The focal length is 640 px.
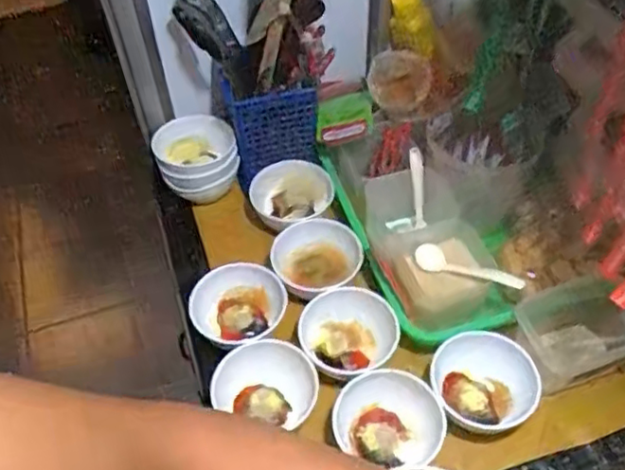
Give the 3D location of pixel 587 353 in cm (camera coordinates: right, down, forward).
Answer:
(25.4, 11.0, 58.9)

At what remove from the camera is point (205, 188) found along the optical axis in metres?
0.74

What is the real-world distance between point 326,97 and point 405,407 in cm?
39.9

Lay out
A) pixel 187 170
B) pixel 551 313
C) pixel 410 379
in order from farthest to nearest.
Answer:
pixel 187 170 → pixel 551 313 → pixel 410 379

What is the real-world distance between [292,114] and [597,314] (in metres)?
0.38

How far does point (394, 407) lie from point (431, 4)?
46.1 cm

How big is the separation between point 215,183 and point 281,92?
0.439ft

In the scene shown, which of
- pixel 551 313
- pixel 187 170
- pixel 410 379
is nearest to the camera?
pixel 410 379

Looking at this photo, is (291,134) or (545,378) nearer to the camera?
(545,378)

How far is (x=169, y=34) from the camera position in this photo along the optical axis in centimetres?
70.9

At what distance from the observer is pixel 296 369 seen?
23.46 inches

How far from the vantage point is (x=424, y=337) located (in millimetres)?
621

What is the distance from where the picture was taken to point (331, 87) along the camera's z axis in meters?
0.79

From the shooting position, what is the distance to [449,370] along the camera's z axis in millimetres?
611

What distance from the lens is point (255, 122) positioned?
2.337ft

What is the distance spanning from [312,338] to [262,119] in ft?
0.81

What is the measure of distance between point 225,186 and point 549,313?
0.38 metres

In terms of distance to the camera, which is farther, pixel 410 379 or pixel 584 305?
pixel 584 305

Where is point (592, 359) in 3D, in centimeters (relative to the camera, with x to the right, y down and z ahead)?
(25.5, 11.4, 58.1)

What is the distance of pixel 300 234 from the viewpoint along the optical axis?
677mm

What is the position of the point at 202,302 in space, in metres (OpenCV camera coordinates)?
(-0.113, 0.070, 0.654)

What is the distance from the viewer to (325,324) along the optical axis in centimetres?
64.3

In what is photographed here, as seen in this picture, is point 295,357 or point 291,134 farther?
point 291,134
